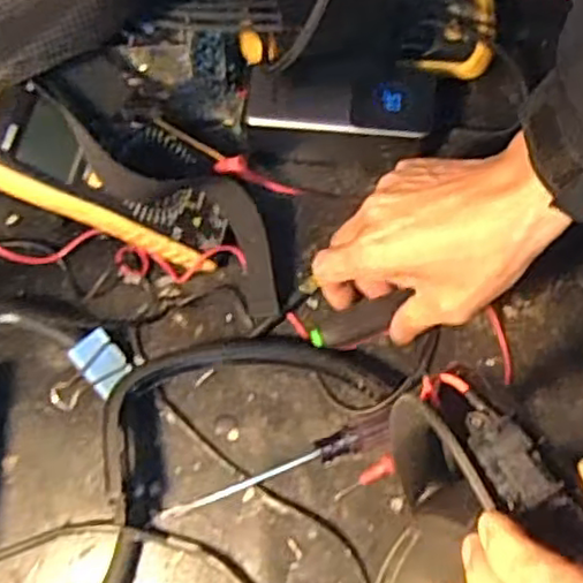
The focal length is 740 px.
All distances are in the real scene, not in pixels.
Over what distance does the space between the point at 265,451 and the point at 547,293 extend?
0.713 ft

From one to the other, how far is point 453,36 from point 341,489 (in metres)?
0.326

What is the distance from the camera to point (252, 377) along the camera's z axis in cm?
49.2

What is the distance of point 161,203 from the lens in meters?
0.474

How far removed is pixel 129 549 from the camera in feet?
1.444

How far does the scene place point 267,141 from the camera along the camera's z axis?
0.552 m

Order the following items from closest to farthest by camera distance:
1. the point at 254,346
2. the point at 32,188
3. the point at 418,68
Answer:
the point at 32,188 < the point at 254,346 < the point at 418,68

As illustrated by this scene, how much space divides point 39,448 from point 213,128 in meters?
0.262

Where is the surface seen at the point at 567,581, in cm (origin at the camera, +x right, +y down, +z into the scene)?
(7.9, 8.3, 21.7)

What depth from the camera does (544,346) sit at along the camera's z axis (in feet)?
1.622

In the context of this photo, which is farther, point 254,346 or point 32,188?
point 254,346

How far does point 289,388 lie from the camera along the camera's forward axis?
0.487 metres

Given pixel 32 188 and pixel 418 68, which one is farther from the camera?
pixel 418 68

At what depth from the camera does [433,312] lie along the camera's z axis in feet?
1.433

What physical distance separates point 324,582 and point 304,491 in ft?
0.174

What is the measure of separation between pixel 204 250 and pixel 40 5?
0.183 m

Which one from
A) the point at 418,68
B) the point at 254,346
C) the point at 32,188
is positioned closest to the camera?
the point at 32,188

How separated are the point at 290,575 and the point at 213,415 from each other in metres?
0.109

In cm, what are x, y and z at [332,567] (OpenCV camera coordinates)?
(2.4, 16.4, 45.2)

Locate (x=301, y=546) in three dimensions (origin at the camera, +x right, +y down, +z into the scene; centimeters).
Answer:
(0.6, 15.3, 45.5)

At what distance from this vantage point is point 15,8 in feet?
1.249

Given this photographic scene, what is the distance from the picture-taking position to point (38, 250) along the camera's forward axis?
20.41 inches
